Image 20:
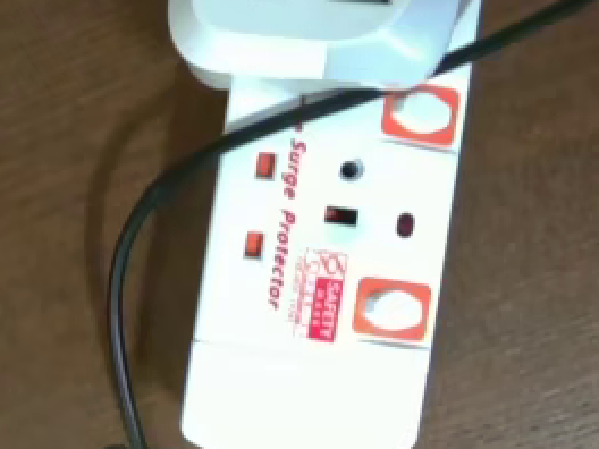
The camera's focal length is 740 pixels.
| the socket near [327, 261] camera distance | 0.206 meters |
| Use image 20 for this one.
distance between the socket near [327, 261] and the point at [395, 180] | 0.029 meters |
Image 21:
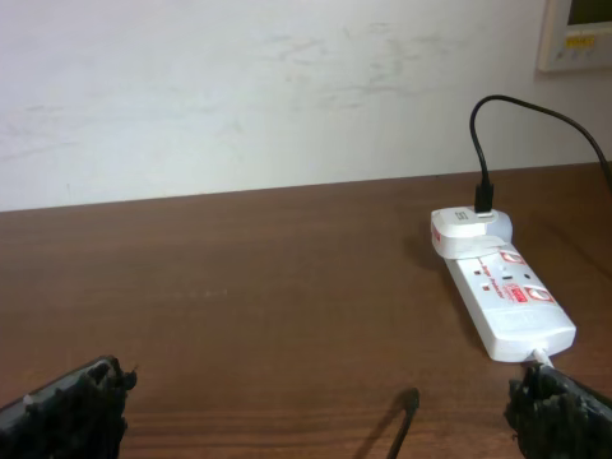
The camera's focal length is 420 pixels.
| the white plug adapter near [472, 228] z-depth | 0.369 meters |
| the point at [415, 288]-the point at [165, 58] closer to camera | the point at [415, 288] |
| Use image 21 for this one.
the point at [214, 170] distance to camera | 0.615 meters |
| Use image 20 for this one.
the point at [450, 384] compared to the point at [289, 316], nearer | the point at [289, 316] |
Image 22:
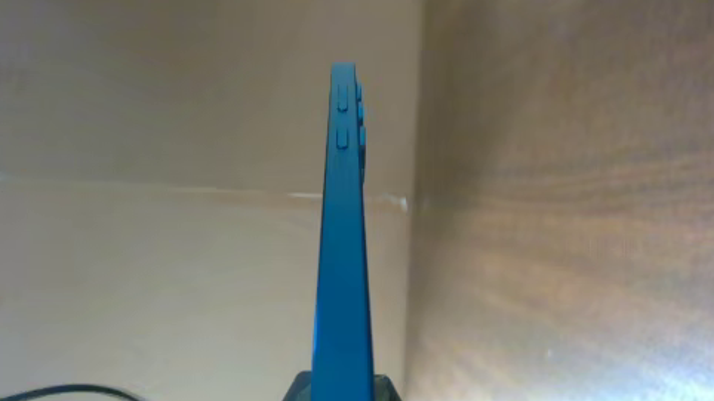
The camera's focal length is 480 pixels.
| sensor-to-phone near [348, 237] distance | 0.092 meters |
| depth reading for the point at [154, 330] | 0.830 meters |
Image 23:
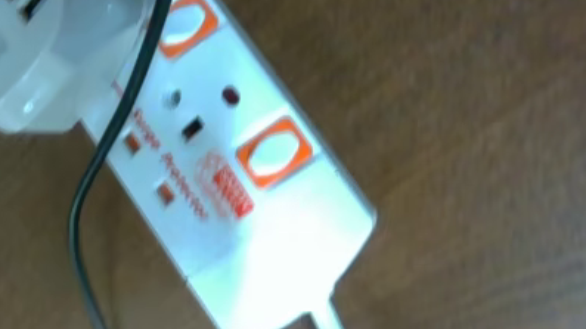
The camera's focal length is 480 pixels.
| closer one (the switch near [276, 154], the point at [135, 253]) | the switch near [276, 154] |
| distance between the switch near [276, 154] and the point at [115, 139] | 0.060 meters |
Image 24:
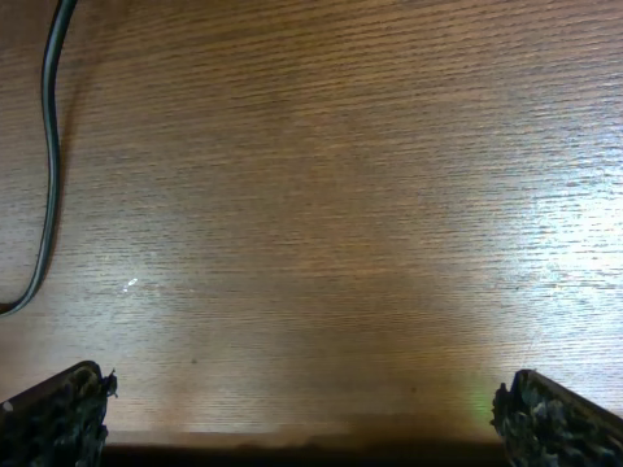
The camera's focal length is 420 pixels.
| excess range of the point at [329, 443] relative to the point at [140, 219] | 0.065 meters |
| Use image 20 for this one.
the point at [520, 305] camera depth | 0.237 meters |
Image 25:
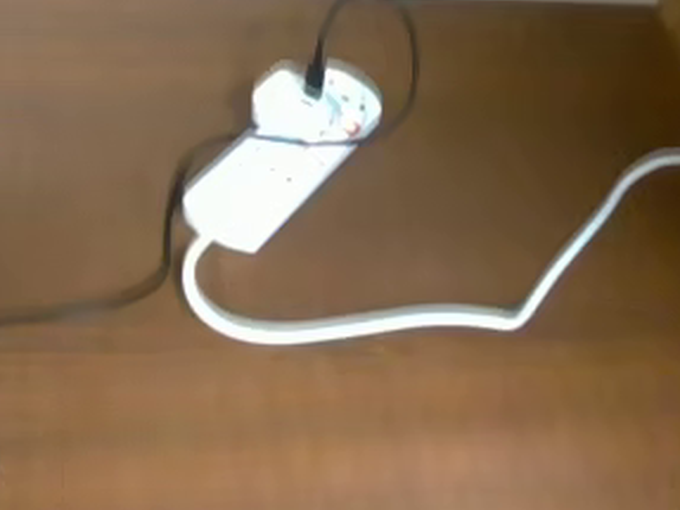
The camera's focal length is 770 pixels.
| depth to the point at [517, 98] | 0.738 meters |
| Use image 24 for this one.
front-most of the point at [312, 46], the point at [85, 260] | the point at [312, 46] |
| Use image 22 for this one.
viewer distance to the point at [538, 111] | 0.448 meters |
